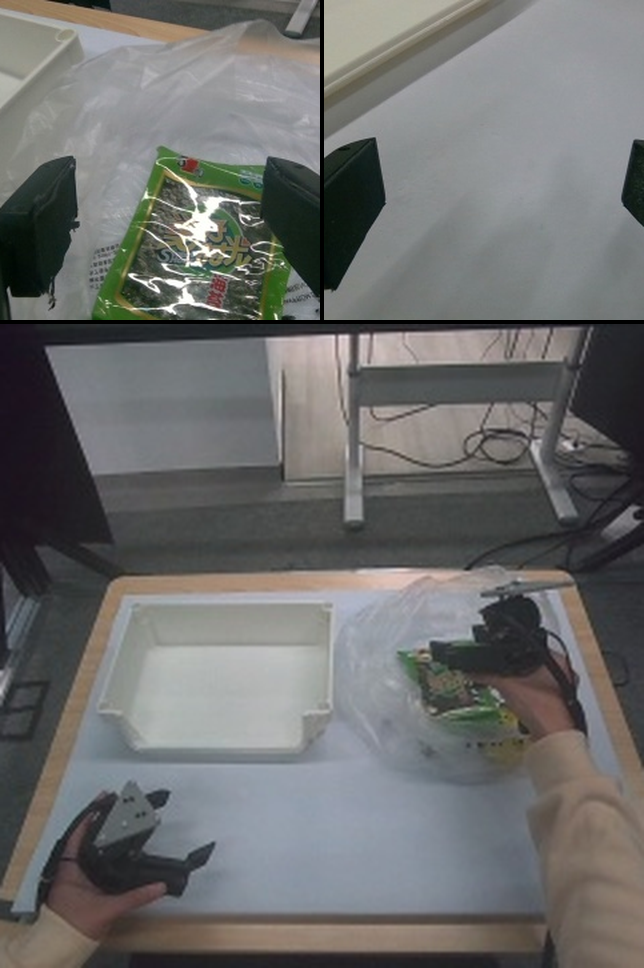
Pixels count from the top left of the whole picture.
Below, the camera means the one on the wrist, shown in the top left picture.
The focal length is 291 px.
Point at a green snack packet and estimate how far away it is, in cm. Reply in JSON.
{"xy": [196, 245], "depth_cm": 18.9}
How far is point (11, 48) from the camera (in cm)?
31.4
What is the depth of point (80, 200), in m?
0.232
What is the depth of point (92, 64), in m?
0.217
